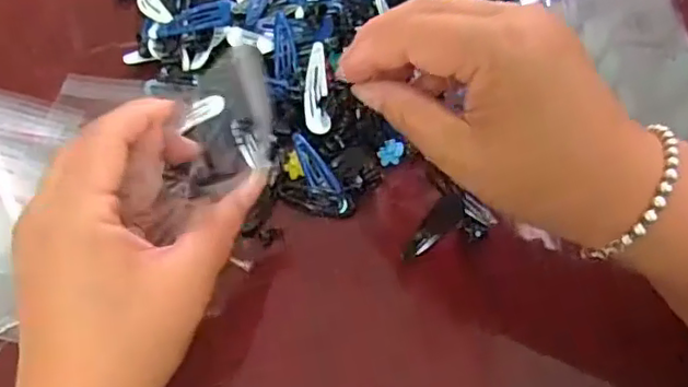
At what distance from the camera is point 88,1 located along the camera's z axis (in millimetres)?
385

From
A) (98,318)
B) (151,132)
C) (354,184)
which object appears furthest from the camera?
(354,184)

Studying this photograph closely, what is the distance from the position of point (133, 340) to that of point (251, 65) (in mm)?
165

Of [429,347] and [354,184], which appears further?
[429,347]

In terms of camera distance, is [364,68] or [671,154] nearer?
[671,154]

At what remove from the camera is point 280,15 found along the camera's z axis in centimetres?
35.4

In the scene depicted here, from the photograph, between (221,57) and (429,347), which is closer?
(221,57)

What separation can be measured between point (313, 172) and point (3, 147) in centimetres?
17.0

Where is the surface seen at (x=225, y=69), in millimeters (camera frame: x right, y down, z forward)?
(-64, -67, 350)

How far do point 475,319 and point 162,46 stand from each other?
247 millimetres

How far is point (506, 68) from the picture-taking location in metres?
0.227

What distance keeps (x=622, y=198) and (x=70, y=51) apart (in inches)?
12.03

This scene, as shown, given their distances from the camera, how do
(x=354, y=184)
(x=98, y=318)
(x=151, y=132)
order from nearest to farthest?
1. (x=98, y=318)
2. (x=151, y=132)
3. (x=354, y=184)

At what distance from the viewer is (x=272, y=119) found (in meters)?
0.346

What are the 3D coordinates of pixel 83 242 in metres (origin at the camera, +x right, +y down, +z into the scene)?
(-0.095, 0.018, 0.237)

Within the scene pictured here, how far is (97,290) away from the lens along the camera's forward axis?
237mm

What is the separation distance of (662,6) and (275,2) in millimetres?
306

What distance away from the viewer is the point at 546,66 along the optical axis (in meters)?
0.231

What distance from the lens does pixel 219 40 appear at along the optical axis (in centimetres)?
34.7

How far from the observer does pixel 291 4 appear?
35.5 cm

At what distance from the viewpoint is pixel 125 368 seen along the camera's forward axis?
0.241 meters

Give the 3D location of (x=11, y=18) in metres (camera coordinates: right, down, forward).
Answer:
(-0.197, -0.104, 0.381)

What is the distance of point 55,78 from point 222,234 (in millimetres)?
175
